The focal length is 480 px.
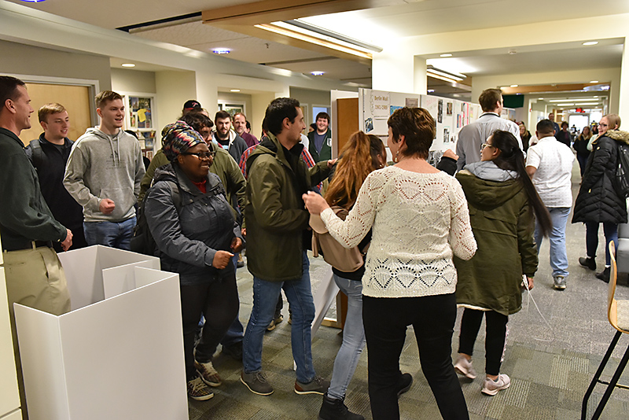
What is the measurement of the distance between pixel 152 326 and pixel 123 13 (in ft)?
12.8

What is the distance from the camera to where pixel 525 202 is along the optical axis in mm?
2363

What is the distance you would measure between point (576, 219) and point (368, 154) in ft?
10.8

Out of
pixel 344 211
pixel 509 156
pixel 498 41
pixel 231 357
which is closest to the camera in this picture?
pixel 344 211

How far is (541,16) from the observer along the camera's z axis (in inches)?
229

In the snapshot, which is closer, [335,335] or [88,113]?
[335,335]

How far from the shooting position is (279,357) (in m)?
3.05

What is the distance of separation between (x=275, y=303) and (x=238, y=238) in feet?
1.29

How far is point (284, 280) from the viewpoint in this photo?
7.84 feet

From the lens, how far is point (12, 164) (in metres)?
1.91

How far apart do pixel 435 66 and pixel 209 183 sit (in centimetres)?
856

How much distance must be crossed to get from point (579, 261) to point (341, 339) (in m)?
3.16

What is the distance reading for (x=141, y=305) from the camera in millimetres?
1888

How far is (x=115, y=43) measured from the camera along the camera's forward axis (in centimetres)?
643

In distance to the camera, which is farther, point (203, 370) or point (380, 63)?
point (380, 63)

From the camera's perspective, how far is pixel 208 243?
7.90ft

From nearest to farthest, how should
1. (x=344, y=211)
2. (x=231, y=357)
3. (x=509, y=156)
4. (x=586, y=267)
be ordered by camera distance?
1. (x=344, y=211)
2. (x=509, y=156)
3. (x=231, y=357)
4. (x=586, y=267)

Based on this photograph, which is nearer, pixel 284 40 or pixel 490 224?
pixel 490 224

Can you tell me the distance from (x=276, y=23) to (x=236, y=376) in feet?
12.7

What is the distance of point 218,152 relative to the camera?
313 cm

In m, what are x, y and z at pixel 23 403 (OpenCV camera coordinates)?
(-1.13, 0.75, 1.86)

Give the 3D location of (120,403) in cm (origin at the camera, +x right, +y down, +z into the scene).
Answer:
(-73, 73, 181)

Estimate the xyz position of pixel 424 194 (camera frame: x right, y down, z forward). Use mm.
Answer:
(386, -54, 1671)
